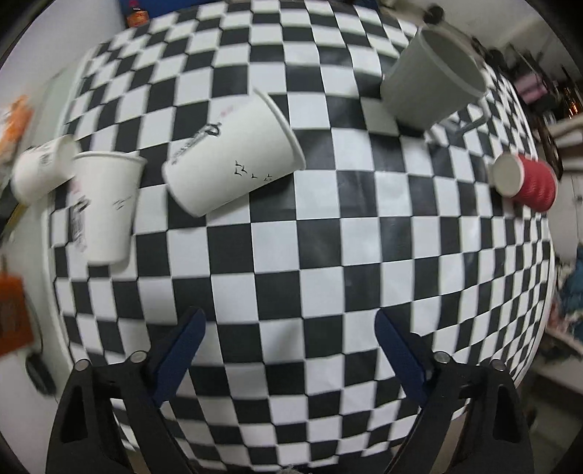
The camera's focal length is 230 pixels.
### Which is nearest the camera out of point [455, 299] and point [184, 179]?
point [184, 179]

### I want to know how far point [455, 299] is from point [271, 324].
22.5 cm

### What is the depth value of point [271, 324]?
20.3 cm

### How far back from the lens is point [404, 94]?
18.1 cm

